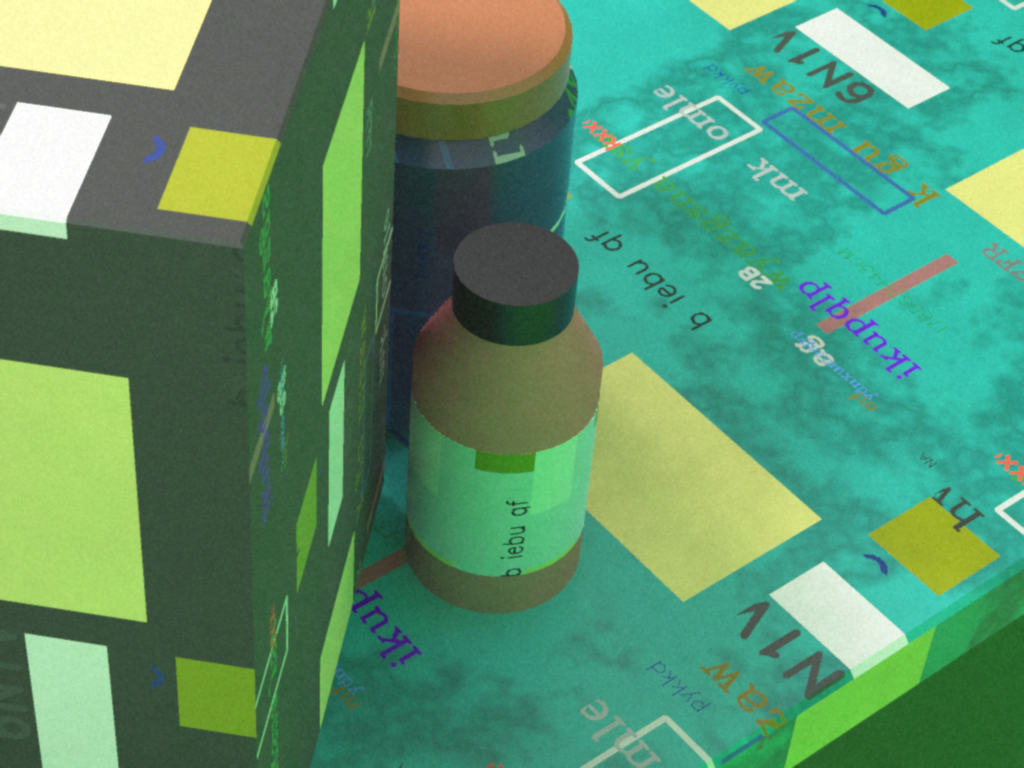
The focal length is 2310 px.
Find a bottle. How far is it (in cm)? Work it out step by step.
Location: (502, 425)
Edges: (410, 412), (595, 423)
Apparent size = sqrt((595 - 410)**2 + (423 - 412)**2) = 185 px
True size ~ 4.6 cm
Distance from the camera = focal length * true size / apparent size = 2310 * 4.6 / 185 = 57.4 cm
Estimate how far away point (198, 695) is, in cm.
46.1
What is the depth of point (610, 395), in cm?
66.4
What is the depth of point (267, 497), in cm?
43.7
